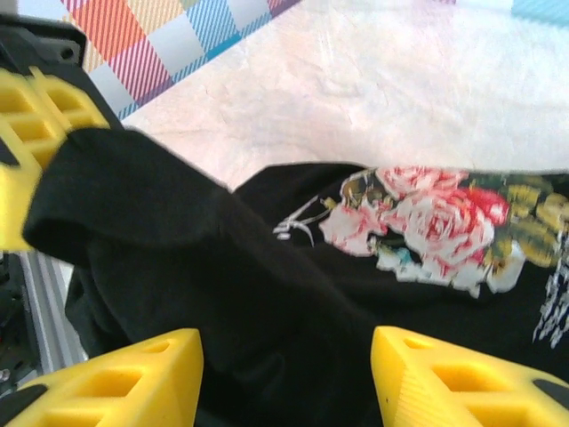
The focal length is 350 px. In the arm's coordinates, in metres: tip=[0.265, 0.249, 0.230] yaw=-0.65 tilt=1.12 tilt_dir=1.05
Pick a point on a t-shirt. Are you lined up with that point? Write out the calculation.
T-shirt: at (125, 205)
Spot straight below the gripper: below the image
Gap right in the image ≈ -0.039 m
Gap up in the image ≈ 0.035 m
Image right, in the arm's axes = (cos(yaw), sin(yaw)) = (cos(-0.65), sin(-0.65)) = (0.796, -0.605)
Image up, in the arm's axes = (-sin(yaw), cos(yaw)) = (0.605, 0.796)
Move = gap right × image right + gap up × image up = -0.039 × (0.796, -0.605) + 0.035 × (0.605, 0.796) = (-0.010, 0.051) m
Goal = tip + move = (0.265, 0.249) + (-0.010, 0.051) = (0.255, 0.300) m
Distance to move = √((-0.010)² + 0.051²) = 0.052 m
Lined up (within 0.02 m)? 0.052 ≥ 0.02, so no
